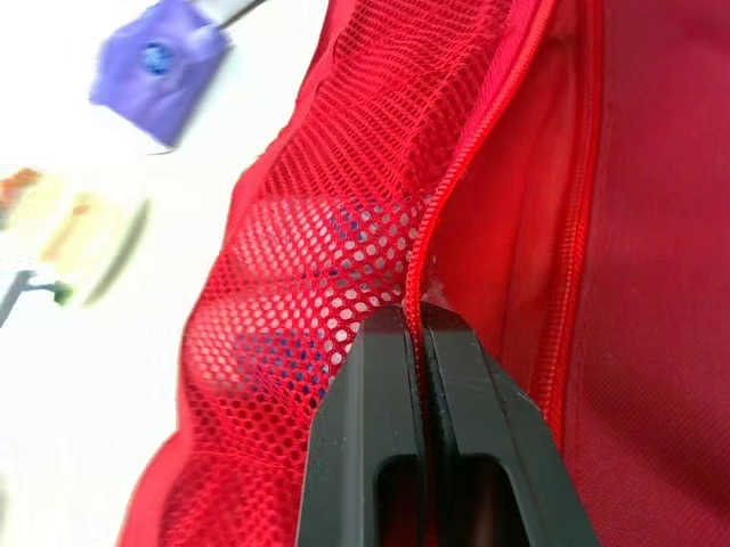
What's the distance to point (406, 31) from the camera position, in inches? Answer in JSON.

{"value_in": 6.1}

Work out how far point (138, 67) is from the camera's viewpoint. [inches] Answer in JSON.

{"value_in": 14.0}

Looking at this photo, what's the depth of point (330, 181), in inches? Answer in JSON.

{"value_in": 5.2}

